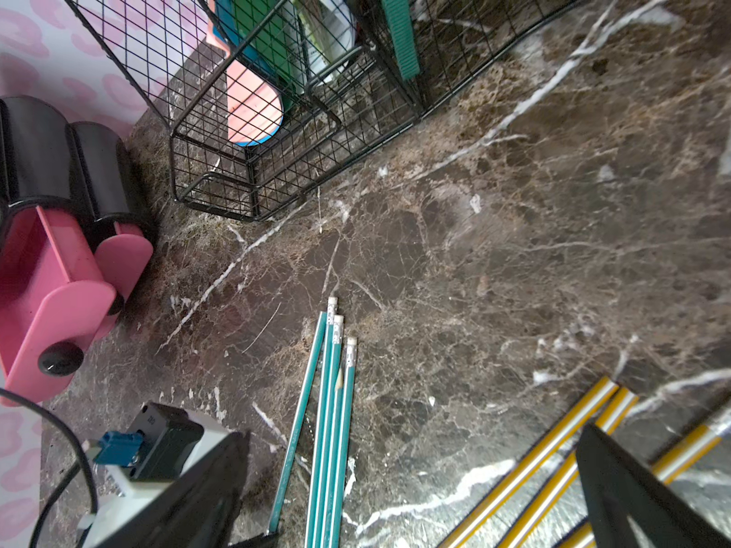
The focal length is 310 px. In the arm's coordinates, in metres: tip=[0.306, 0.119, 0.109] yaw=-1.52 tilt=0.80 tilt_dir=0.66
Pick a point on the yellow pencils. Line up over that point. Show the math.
Yellow pencils: pixel (542, 451)
Where the gripper would land: (491, 395)
Gap right in the picture: about 0.026 m
Gap up in the picture: about -0.023 m
Picture right, in the arm's axes = (cos(yaw), sin(yaw)) = (cos(-1.52), sin(-1.52)) = (0.051, -0.999)
Picture up, in the arm's axes = (-sin(yaw), cos(yaw)) = (0.999, 0.051)
Move = gap right * picture right + gap up * picture up = 0.026 * (0.051, -0.999) + (-0.023) * (0.999, 0.051) = (-0.022, -0.027) m
Target = tip + move = (0.306, 0.119) + (-0.022, -0.027) = (0.284, 0.092) m
Length of the move = sqrt((-0.022)^2 + (-0.027)^2) = 0.035 m
Lined up to begin with (within 0.02 m)? 0.035 >= 0.02, so no
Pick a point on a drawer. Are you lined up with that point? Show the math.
Drawer: pixel (50, 294)
Where the gripper would land: (491, 395)
Gap right in the picture: about -0.345 m
Gap up in the picture: about 0.060 m
Picture right, in the arm's axes = (cos(yaw), sin(yaw)) = (cos(-1.52), sin(-1.52)) = (0.051, -0.999)
Picture up, in the arm's axes = (-sin(yaw), cos(yaw)) = (0.999, 0.051)
Move = gap right * picture right + gap up * picture up = -0.345 * (0.051, -0.999) + 0.060 * (0.999, 0.051) = (0.042, 0.348) m
Target = tip + move = (0.306, 0.119) + (0.042, 0.348) = (0.348, 0.467) m
Length of the move = sqrt(0.042^2 + 0.348^2) = 0.351 m
Lined up (within 0.02 m)? 0.351 >= 0.02, so no
